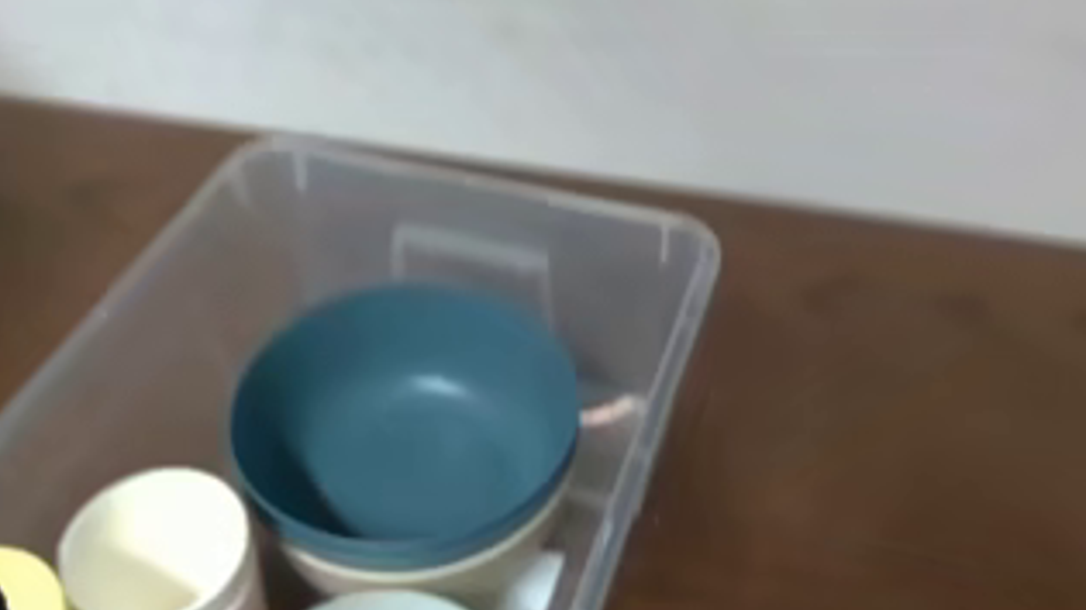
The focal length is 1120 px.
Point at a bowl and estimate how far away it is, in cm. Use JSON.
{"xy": [405, 398], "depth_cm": 61.3}
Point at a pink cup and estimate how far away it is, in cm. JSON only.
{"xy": [153, 549], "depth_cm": 47.8}
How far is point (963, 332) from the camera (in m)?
0.698
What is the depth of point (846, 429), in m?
0.645
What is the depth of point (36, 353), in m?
0.711
